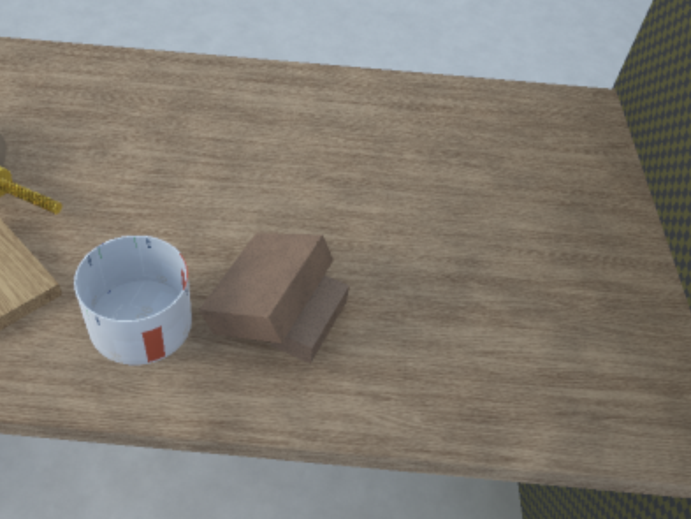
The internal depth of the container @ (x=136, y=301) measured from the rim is 2.9 in.
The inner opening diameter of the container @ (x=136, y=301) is 4.4 in.
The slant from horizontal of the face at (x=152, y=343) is 89 degrees.
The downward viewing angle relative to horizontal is 49 degrees.
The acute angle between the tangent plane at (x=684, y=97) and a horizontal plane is 90 degrees.
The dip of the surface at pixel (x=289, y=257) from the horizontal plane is 26 degrees.
